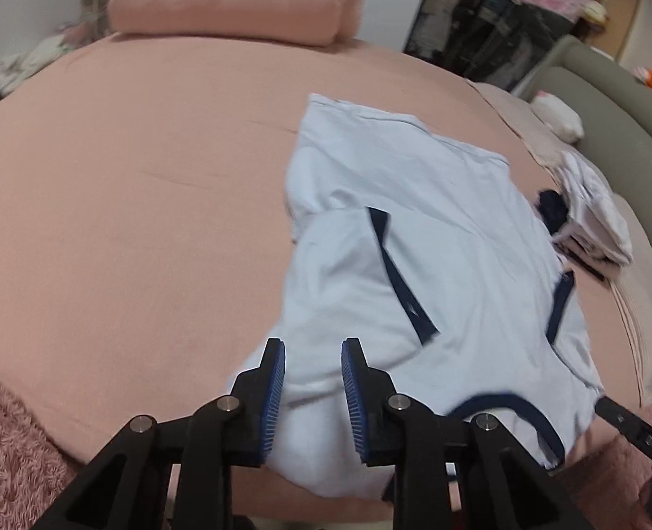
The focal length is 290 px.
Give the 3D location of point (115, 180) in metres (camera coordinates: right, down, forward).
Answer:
(-0.208, -0.087, 0.230)

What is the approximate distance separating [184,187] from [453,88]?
0.95 m

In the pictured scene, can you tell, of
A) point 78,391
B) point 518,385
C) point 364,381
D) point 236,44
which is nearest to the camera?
point 364,381

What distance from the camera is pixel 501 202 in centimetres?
36.6

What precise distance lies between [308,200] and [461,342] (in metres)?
0.18

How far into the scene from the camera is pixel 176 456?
2.38 inches

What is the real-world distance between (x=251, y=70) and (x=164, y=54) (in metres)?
0.26

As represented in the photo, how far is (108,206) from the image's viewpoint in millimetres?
210

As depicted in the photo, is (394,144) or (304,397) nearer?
(304,397)

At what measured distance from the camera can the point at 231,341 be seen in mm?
176

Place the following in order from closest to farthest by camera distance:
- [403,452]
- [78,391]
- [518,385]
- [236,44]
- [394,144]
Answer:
[403,452]
[78,391]
[518,385]
[394,144]
[236,44]

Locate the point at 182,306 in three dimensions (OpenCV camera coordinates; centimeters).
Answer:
(-9.7, 2.8, 18.0)

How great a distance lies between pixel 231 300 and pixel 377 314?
101 millimetres

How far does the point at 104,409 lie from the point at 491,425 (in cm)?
19.7

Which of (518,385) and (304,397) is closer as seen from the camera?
(304,397)

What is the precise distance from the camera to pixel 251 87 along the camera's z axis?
0.41 m

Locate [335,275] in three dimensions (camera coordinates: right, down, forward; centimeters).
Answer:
(0.7, 0.7, 20.7)

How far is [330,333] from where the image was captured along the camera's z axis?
0.18 meters

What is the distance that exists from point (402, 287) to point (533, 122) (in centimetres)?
109.1

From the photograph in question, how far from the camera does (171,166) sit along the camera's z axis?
0.26 m

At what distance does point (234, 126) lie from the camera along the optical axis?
1.058ft

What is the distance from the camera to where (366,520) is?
127mm

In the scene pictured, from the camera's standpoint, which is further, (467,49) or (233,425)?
(467,49)
